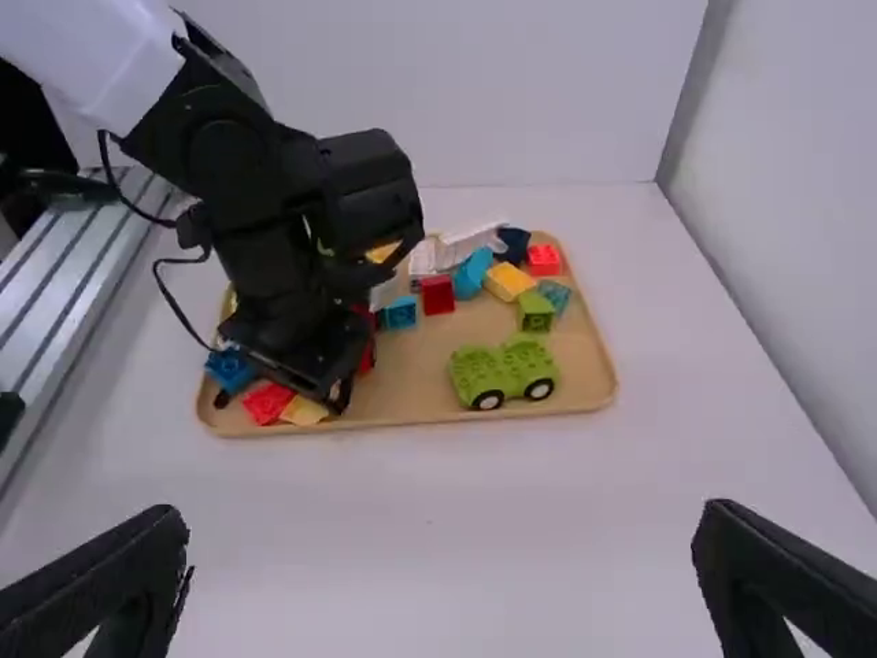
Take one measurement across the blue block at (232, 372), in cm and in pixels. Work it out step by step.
Physical size ≈ 4.2 cm
Edges: (214, 352), (246, 387)
Size in pixels = √((246 − 214)² + (387 − 352)²) = 47 px
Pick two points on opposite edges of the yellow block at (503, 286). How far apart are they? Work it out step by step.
Physical size ≈ 3.9 cm
Edges: (494, 296), (519, 270)
Size in pixels = √((519 − 494)² + (296 − 270)²) = 36 px
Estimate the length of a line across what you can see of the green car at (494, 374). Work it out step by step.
Physical size ≈ 9.2 cm
Edges: (453, 384), (552, 362)
Size in pixels = √((552 − 453)² + (384 − 362)²) = 101 px
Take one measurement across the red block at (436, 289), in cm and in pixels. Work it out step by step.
Physical size ≈ 3.9 cm
Edges: (434, 276), (440, 312)
Size in pixels = √((440 − 434)² + (312 − 276)²) = 36 px
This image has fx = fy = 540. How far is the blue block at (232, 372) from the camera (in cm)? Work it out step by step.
Depth = focal length × physical size / size in pixels = 540 × 4.2 / 47 = 48.3 cm
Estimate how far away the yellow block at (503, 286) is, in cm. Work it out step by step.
Depth = focal length × physical size / size in pixels = 540 × 3.9 / 36 = 58.5 cm
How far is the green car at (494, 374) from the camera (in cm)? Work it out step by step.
Depth = focal length × physical size / size in pixels = 540 × 9.2 / 101 = 49.2 cm
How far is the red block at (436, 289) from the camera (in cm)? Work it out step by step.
Depth = focal length × physical size / size in pixels = 540 × 3.9 / 36 = 58.5 cm
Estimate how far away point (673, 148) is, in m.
0.756
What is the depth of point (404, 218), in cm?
34.2
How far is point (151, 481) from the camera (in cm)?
42.9
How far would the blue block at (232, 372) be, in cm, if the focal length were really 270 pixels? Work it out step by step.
Depth = focal length × physical size / size in pixels = 270 × 4.2 / 47 = 24.1 cm
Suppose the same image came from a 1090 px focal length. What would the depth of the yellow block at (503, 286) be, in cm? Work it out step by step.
Depth = focal length × physical size / size in pixels = 1090 × 3.9 / 36 = 118.1 cm
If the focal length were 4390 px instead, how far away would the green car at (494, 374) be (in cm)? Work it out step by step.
Depth = focal length × physical size / size in pixels = 4390 × 9.2 / 101 = 399.9 cm
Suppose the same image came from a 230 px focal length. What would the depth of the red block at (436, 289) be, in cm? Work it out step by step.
Depth = focal length × physical size / size in pixels = 230 × 3.9 / 36 = 24.9 cm
